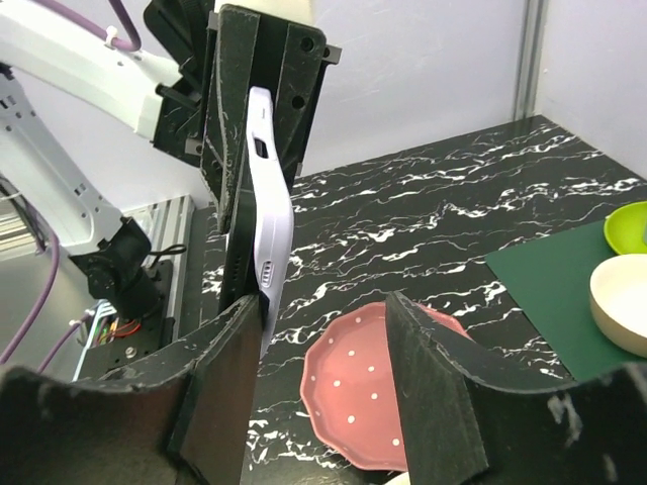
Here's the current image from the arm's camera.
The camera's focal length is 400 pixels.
the pink plate @ column 347, row 381 lateral displacement from the fingertips (centimeters) ... right 2.4
the pink plate @ column 347, row 381 approach depth from the gripper tips (centimeters) ... 8.5
